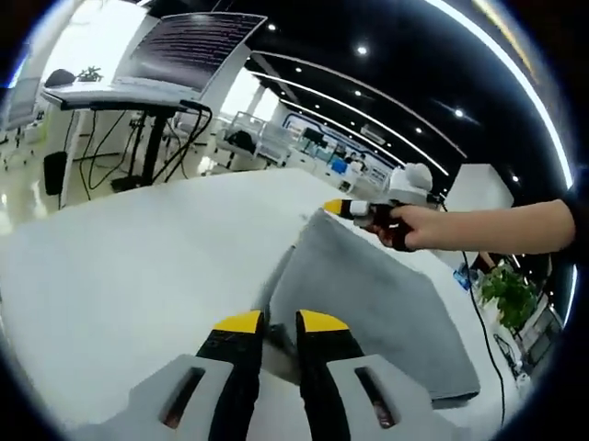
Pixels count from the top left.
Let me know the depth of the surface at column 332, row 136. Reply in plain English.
It's roughly 561.7 cm from the lens.

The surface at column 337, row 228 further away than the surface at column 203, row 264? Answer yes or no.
yes

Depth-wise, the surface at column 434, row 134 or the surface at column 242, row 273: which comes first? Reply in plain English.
The surface at column 242, row 273.

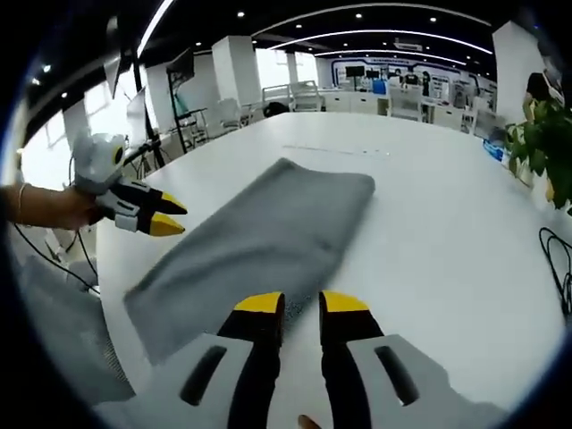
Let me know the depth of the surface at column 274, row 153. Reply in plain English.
It's roughly 48.3 cm from the lens.

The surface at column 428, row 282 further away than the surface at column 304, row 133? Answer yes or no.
no

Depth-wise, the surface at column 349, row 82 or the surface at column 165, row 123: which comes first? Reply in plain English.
The surface at column 165, row 123.

